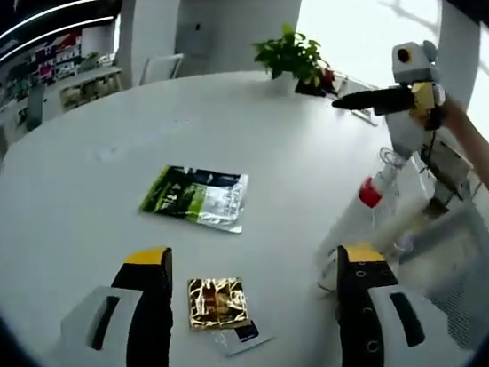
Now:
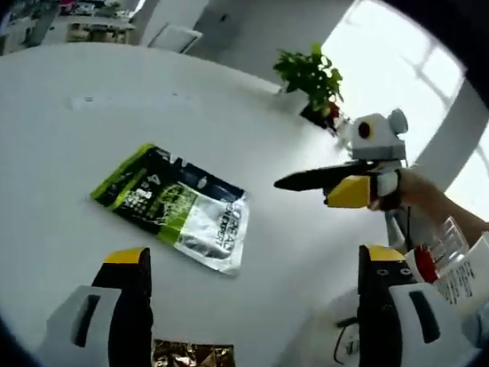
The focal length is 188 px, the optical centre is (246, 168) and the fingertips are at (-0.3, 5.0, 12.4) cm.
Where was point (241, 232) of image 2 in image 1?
[241, 203]
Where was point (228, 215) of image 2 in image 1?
[230, 195]
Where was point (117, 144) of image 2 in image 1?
[146, 173]
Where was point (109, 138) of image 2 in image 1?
[139, 171]
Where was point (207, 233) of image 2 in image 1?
[217, 209]
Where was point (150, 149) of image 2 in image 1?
[169, 169]
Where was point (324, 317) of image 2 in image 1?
[319, 253]
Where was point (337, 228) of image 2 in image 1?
[331, 178]
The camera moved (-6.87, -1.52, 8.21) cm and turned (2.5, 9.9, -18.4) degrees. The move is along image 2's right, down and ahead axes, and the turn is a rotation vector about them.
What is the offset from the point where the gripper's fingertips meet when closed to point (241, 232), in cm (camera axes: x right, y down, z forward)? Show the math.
In image 1: (241, 203)
Lens distortion: small
With the camera's turn undone = (241, 203) rotated by (-2.5, -9.9, 18.4) degrees = (196, 204)
Disparity in x = 196 - 241 = -45 px
Pixels from centre = 196 - 246 = -50 px
Depth = (focal length × move right - pixels from centre × move ahead) / disparity = (188 × (-6.87) - (-50) × 8.21) / (-45) = (-1291.56 - (-410.5)) / (-45) = -881.06 / (-45) = 19.6 cm
Right of the camera ≈ -0.5 cm
Down from the camera ≈ 6.9 cm
From the fingertips = (right, down, depth) - fingertips = (-0.5, 6.9, 19.6) - (-0.3, 5.0, 12.4) = (-0.2, 1.9, 7.2) cm
Would the fingertips close on that exact spot? no
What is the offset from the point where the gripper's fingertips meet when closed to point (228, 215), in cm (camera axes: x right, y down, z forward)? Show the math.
In image 1: (230, 195)
Lens distortion: small
With the camera's turn undone = (230, 195) rotated by (-2.5, -9.9, 18.4) degrees = (187, 192)
Disparity in x = 187 - 228 = -41 px
Pixels from centre = 187 - 246 = -59 px
Depth = (focal length × move right - pixels from centre × move ahead) / disparity = (188 × (-6.87) - (-59) × 8.21) / (-41) = (-1291.56 - (-484.39)) / (-41) = -807.17 / (-41) = 19.7 cm
Right of the camera ≈ -2.0 cm
Down from the camera ≈ 5.1 cm
From the fingertips = (right, down, depth) - fingertips = (-2.0, 5.1, 19.7) - (-0.3, 5.0, 12.4) = (-1.7, 0.1, 7.3) cm
Would the fingertips close on that exact spot? no
